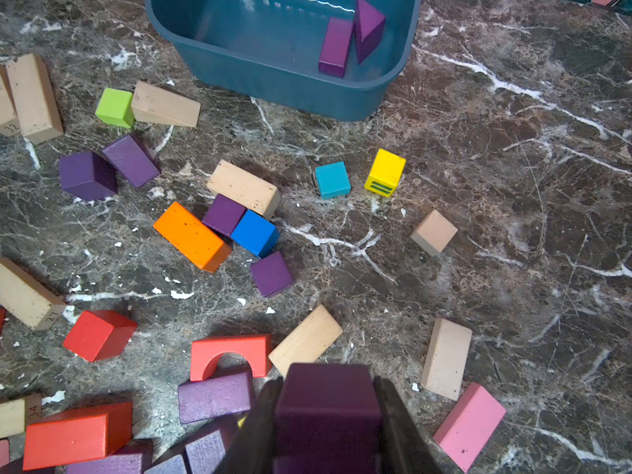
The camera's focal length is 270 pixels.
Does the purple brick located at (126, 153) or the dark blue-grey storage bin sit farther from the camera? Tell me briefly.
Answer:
The farther one is the dark blue-grey storage bin.
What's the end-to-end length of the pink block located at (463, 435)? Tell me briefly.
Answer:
Around 0.059 meters, longest side.
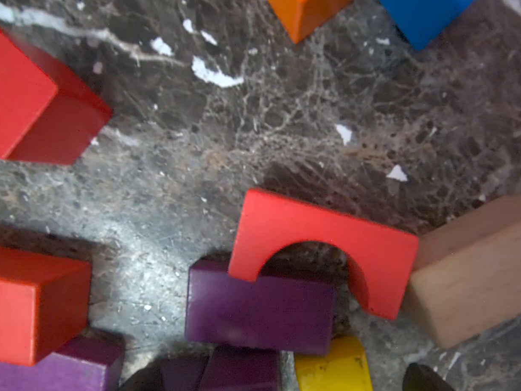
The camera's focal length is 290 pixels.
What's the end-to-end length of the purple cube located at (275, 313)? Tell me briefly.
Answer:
Around 0.058 meters, longest side.
